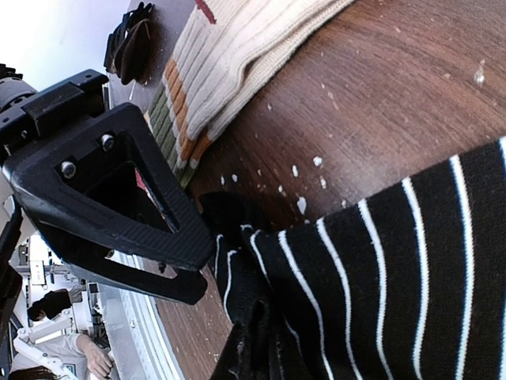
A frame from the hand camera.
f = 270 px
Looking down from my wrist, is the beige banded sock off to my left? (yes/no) Yes
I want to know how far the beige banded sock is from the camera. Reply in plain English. The beige banded sock sits about 119 mm away.
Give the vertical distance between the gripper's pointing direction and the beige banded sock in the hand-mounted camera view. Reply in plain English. Go 84 mm up.
